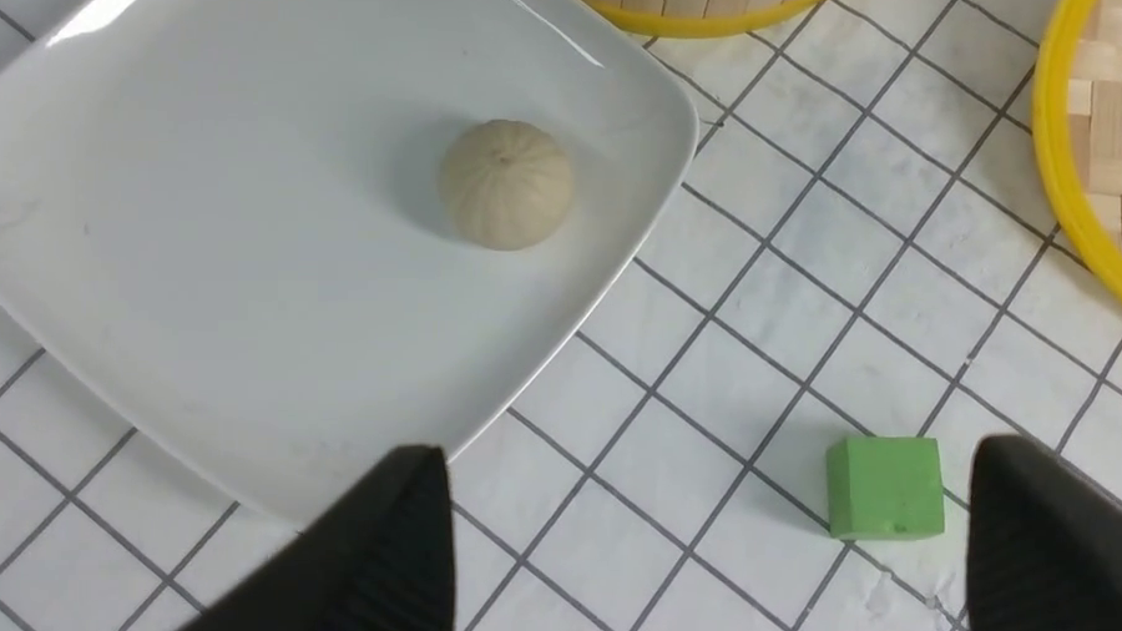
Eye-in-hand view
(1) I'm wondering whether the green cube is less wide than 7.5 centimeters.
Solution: yes
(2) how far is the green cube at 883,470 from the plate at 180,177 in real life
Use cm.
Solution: 29.9 centimeters
